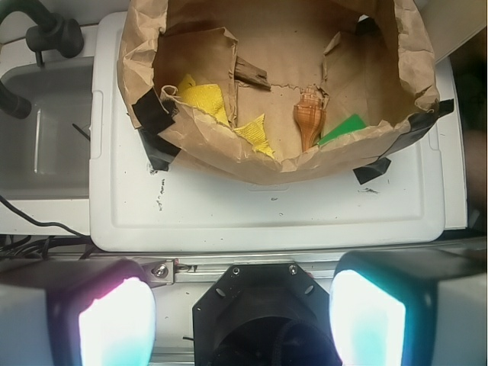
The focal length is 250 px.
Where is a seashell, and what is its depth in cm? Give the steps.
Pixel: (307, 112)
Opposite edges: (303, 92), (316, 140)
Span in pixels = √((316 - 303)² + (140 - 92)²) = 50 px
Physical span ≈ 5.8 cm
Depth = focal length · physical span / span in pixels = 250 · 5.8 / 50 = 29.0 cm
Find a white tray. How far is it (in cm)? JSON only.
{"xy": [177, 210], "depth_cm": 28.8}
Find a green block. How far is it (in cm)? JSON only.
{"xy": [349, 123], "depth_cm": 28.3}
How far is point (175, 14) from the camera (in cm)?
28.0
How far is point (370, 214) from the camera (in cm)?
28.7
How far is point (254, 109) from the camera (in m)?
0.297
